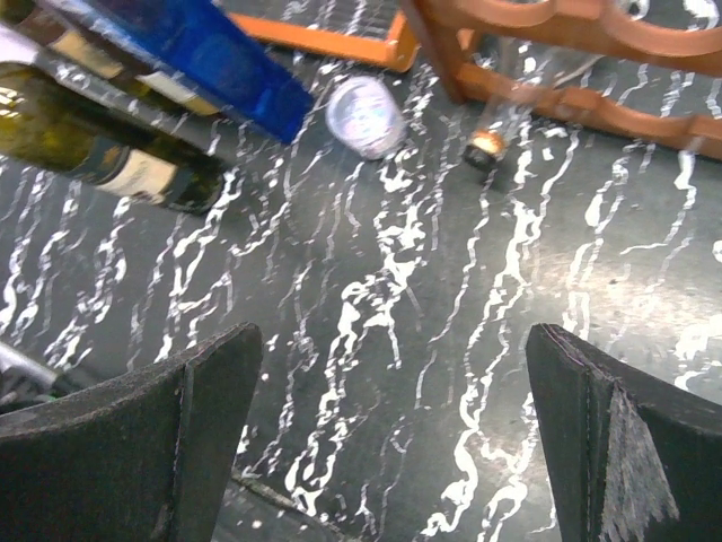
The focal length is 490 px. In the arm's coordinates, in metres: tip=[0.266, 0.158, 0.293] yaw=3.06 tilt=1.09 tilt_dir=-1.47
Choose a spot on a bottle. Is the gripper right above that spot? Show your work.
Bottle: pixel (42, 124)
Going straight down, the gripper lands at: (516, 354)
Offset right in the picture ≈ -0.316 m
Offset up in the picture ≈ 0.167 m
Picture right, in the arm's axes = (cos(yaw), sin(yaw)) = (cos(3.06), sin(3.06)) = (-0.997, 0.082)
Picture up, in the arm's axes = (-sin(yaw), cos(yaw)) = (-0.082, -0.997)
Move = offset right × picture right + offset up × picture up = -0.316 × (-0.997, 0.082) + 0.167 × (-0.082, -0.997) = (0.301, -0.192) m
Goal = tip + move = (0.266, 0.158) + (0.301, -0.192) = (0.567, -0.034) m
Length of the move = √(0.301² + (-0.192)²) = 0.357 m
Lined up (within 0.02 m)? 0.357 ≥ 0.02, so no
